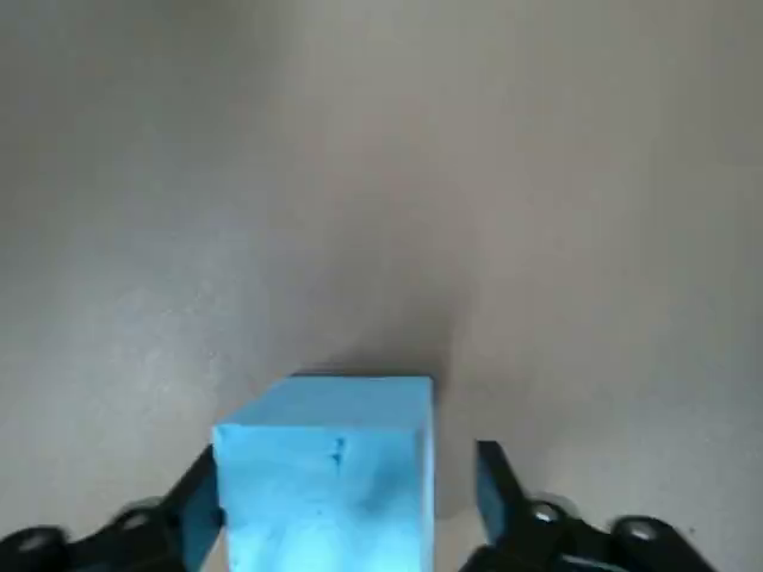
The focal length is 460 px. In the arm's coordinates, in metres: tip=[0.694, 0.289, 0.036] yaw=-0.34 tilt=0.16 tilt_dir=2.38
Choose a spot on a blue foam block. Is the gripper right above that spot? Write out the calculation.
Blue foam block: pixel (328, 477)
Going straight down, the gripper lands at: (357, 449)
Gap right in the picture ≈ -0.002 m
Gap up in the picture ≈ 0.005 m, ignoring height (the point only appears below the landing spot because of the viewpoint)
Picture right, in the arm's axes = (cos(yaw), sin(yaw)) = (cos(-0.34), sin(-0.34)) = (0.943, -0.333)
Picture up, in the arm's axes = (-sin(yaw), cos(yaw)) = (0.333, 0.943)
Move = gap right × picture right + gap up × picture up = -0.002 × (0.943, -0.333) + 0.005 × (0.333, 0.943) = (0.000, 0.005) m
Goal = tip + move = (0.694, 0.289) + (0.000, 0.005) = (0.694, 0.294) m
Length of the move = √(0.000² + 0.005²) = 0.005 m
Lined up (within 0.02 m)? 0.005 < 0.02, so yes
